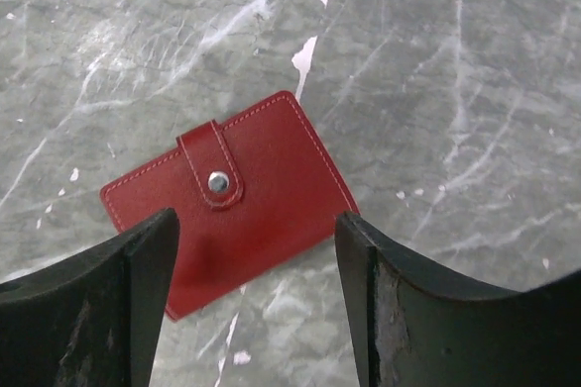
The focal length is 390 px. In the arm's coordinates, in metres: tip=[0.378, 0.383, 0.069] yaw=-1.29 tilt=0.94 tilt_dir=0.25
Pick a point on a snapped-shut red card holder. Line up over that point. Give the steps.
Snapped-shut red card holder: at (274, 167)
Where the gripper would land: (261, 210)
Gap right in the image ≈ 0.006 m
Gap up in the image ≈ 0.021 m
Image right, in the arm's axes = (cos(yaw), sin(yaw)) = (cos(-1.29), sin(-1.29)) = (0.277, -0.961)
Image up, in the arm's axes = (-sin(yaw), cos(yaw)) = (0.961, 0.277)
Move = gap right × image right + gap up × image up = 0.006 × (0.277, -0.961) + 0.021 × (0.961, 0.277) = (0.022, 0.000) m
Goal = tip + move = (0.378, 0.383) + (0.022, 0.000) = (0.400, 0.383) m
Length of the move = √(0.022² + 0.000²) = 0.022 m
Lined up to begin with (within 0.02 m)? 0.022 ≥ 0.02, so no
